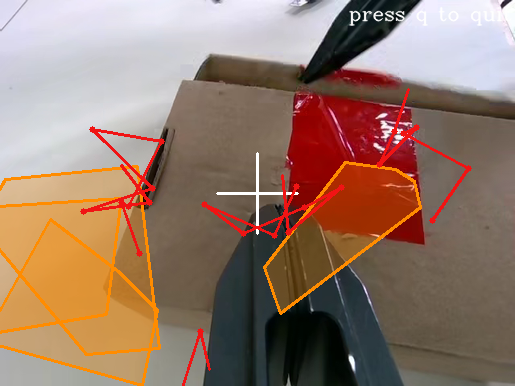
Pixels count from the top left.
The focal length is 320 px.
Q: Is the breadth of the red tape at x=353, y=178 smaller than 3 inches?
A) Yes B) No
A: A) Yes
